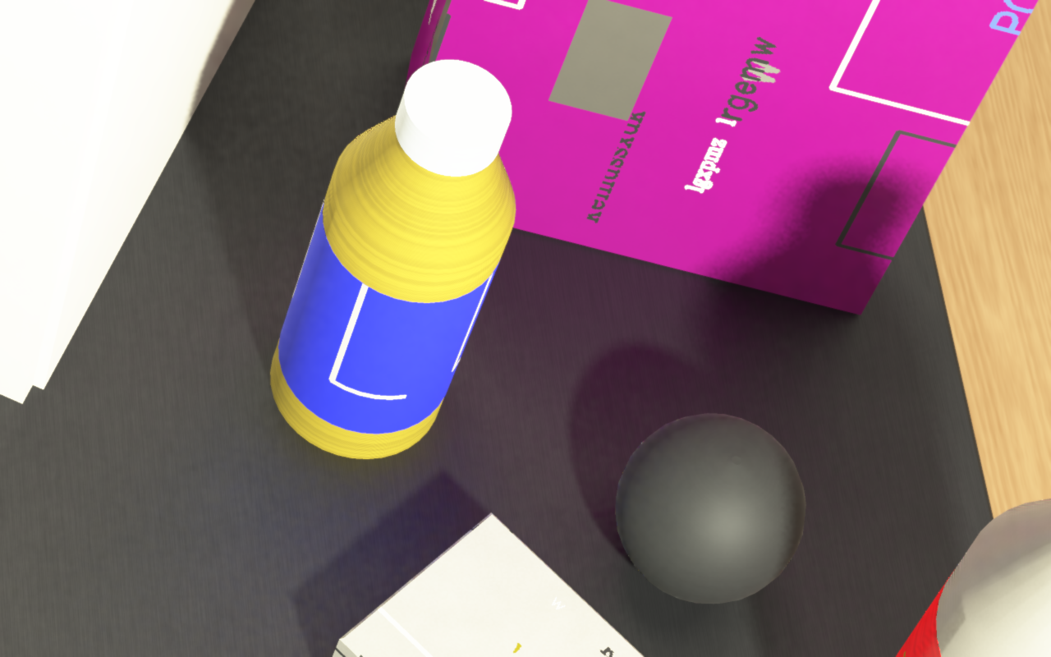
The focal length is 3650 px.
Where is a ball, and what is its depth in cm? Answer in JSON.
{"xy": [710, 508], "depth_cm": 105.9}
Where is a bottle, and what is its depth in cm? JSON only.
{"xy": [398, 267], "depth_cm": 101.8}
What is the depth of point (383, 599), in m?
1.08
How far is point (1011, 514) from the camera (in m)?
0.96
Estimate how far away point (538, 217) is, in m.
1.16
